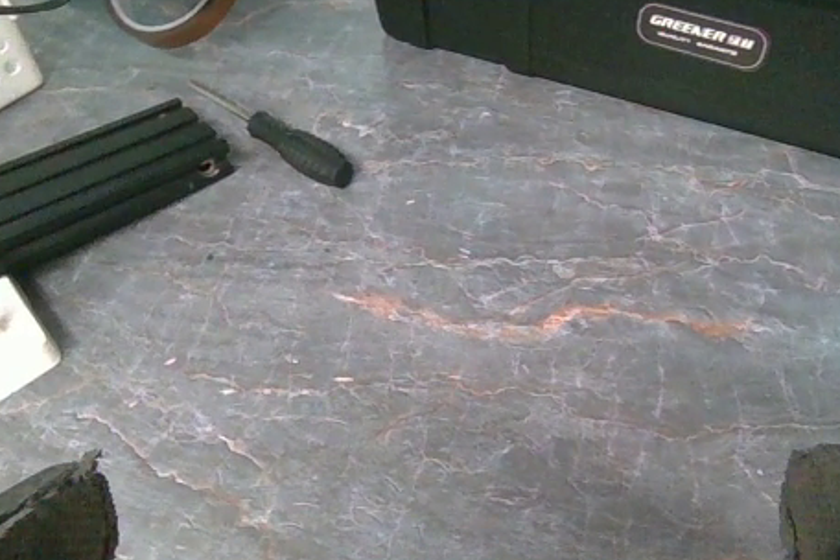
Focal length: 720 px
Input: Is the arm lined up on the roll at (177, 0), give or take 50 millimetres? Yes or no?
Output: no
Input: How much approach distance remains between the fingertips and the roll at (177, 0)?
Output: Close to 0.291 metres.
